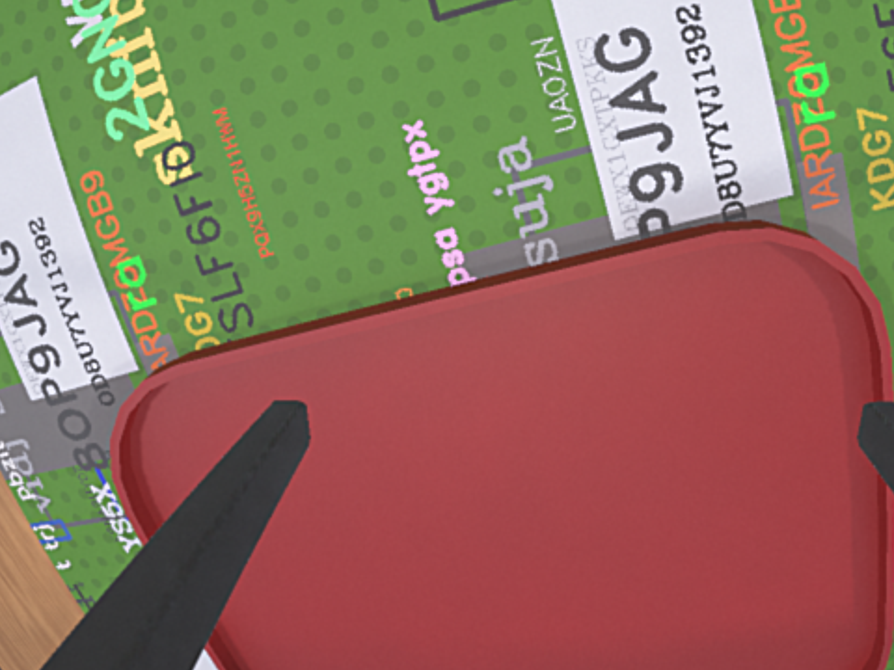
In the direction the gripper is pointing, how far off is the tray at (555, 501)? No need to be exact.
Around 11 cm to go.
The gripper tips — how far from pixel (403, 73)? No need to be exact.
My estimate: 14 cm.
